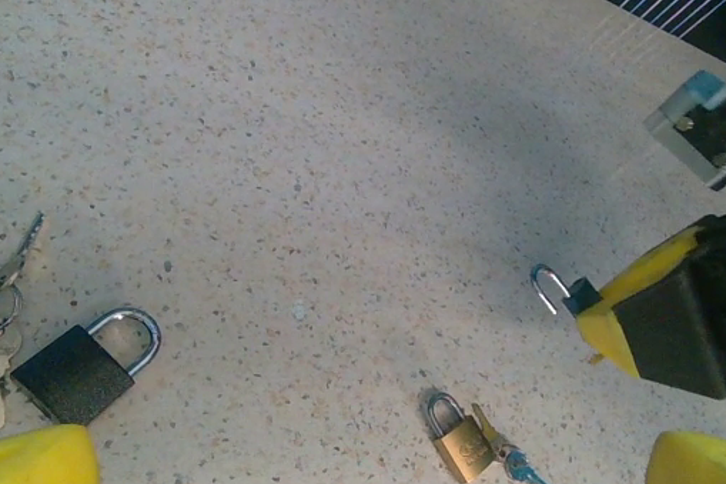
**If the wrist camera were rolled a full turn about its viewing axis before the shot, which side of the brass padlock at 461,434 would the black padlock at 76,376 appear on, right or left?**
Left

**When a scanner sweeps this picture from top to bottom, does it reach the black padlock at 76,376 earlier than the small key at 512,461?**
Yes

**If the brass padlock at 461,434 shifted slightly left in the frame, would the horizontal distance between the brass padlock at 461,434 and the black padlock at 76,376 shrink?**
Yes

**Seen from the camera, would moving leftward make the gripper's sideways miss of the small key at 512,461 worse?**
Yes

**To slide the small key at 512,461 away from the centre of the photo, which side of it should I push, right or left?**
Left

